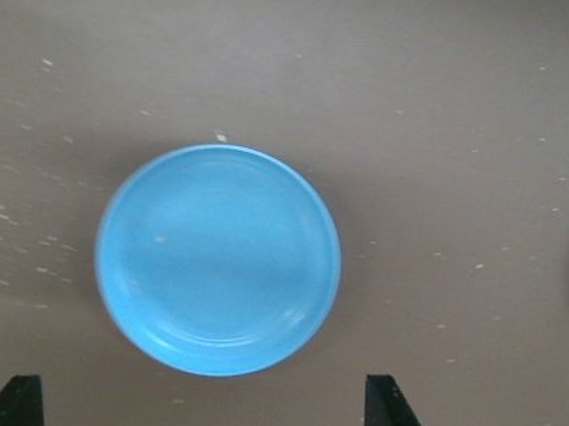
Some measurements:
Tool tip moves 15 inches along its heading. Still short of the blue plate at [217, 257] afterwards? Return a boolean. false
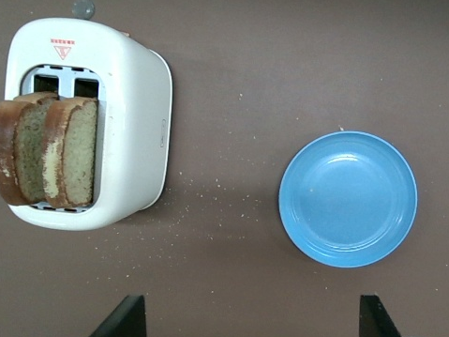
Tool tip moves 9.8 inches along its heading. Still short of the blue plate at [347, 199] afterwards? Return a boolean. true
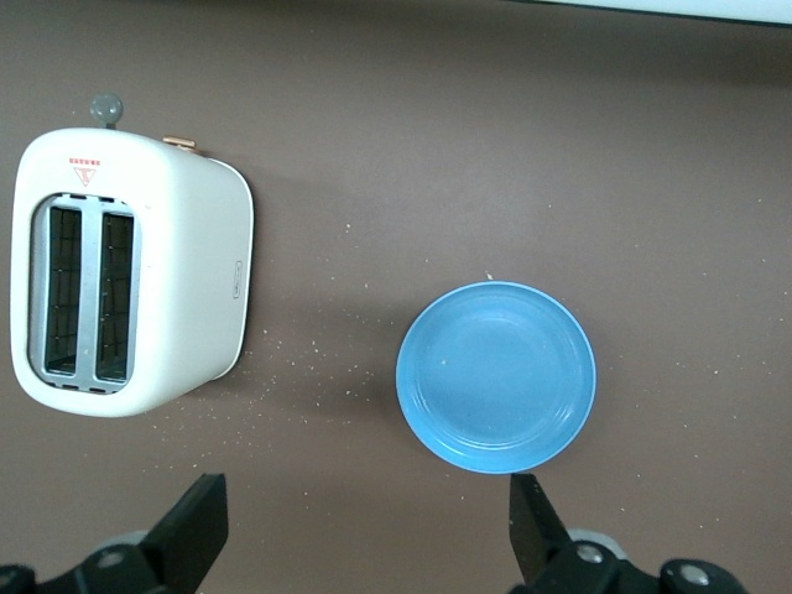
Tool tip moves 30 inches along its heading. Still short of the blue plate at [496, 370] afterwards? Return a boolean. false
